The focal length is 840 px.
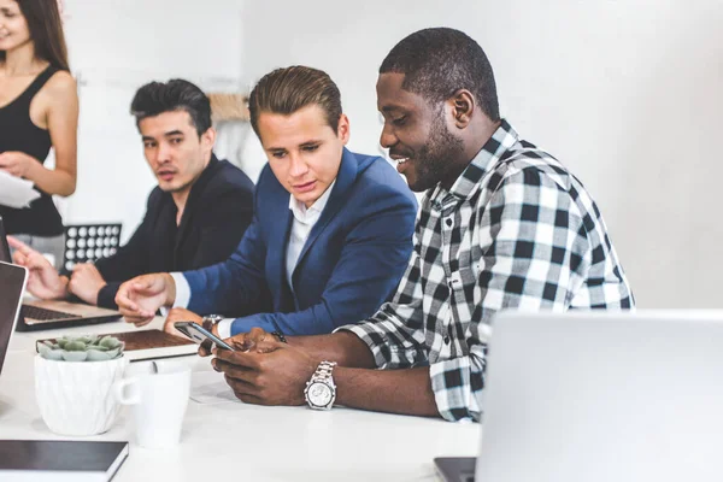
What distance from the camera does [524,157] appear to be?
4.62 ft

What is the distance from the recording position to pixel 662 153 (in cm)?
231

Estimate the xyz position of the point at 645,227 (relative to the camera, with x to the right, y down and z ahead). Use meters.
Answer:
(0.80, -0.04, 2.37)

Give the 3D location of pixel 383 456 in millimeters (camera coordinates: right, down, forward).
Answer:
(30, 292, 1147)

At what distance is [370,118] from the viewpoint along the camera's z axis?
321 cm

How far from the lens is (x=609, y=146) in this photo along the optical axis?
243 cm

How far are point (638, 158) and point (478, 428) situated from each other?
1330 mm

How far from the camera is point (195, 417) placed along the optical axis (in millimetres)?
1315

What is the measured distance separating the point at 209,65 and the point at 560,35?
1640mm

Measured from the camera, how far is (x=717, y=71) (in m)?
2.19

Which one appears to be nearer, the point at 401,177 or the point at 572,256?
the point at 572,256

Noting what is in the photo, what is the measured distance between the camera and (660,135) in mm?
2314

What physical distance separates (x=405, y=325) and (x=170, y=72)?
2.12 meters

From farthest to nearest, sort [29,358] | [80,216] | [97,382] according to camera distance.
1. [80,216]
2. [29,358]
3. [97,382]

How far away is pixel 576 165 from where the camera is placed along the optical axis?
2.51 m

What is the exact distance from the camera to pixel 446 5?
295 cm

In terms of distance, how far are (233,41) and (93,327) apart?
6.35ft

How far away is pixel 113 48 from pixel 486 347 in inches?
97.8

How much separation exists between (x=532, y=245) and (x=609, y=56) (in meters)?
1.34

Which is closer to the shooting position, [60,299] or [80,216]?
[60,299]

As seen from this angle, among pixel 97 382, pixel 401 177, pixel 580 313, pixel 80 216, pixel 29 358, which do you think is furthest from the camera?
pixel 80 216

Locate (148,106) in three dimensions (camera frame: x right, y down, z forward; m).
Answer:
(-0.83, -0.52, 3.29)

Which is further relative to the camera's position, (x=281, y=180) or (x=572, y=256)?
(x=281, y=180)
